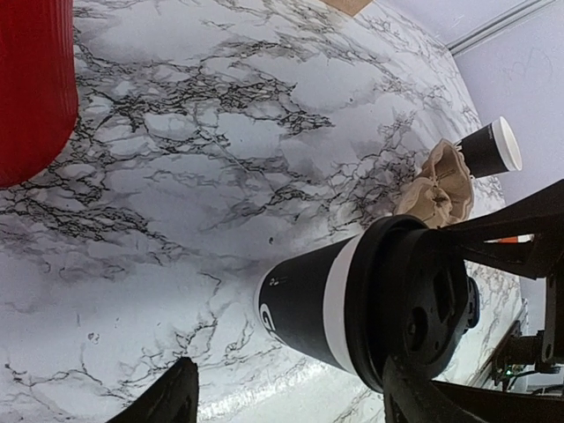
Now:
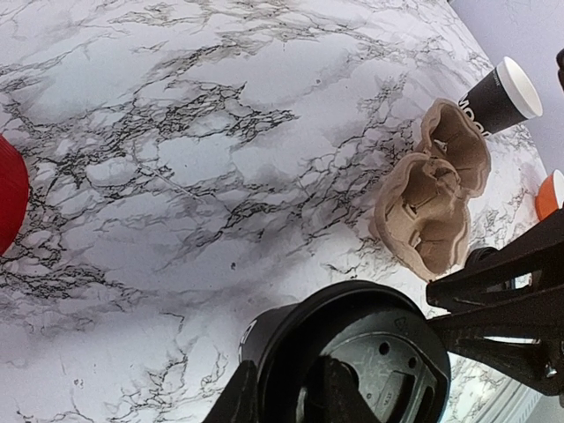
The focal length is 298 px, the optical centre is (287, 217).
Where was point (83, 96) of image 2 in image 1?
[150, 47]
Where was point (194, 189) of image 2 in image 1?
[246, 163]
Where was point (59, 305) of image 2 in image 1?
[88, 247]
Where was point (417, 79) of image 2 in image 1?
[422, 119]
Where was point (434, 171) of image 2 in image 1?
[434, 196]
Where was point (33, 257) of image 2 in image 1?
[68, 190]
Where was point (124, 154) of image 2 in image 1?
[185, 113]
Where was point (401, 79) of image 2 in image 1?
[411, 116]
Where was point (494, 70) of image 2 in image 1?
[490, 125]
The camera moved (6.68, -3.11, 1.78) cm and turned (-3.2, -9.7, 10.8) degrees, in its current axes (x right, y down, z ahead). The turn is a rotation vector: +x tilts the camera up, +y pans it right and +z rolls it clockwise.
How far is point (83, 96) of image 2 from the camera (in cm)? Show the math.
In image 1: (150, 47)
Lens distortion: too large to triangulate
Depth ≈ 19.5 cm
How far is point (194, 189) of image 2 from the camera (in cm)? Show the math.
In image 1: (246, 163)
Lens distortion: small
Corrected for the turn = (246, 163) rotated by (3.2, 9.7, -10.8) degrees = (285, 150)
Shift in x = 285 - 194 = 91 px
Pixels from centre = 285 - 287 = -2 px
Depth = (focal length · move right - pixels from centre · move ahead) / shift = (298 · 6.68 - (-2) · 1.78) / 91 = (1990.64 - (-3.56)) / 91 = 1994.2 / 91 = 21.9 cm
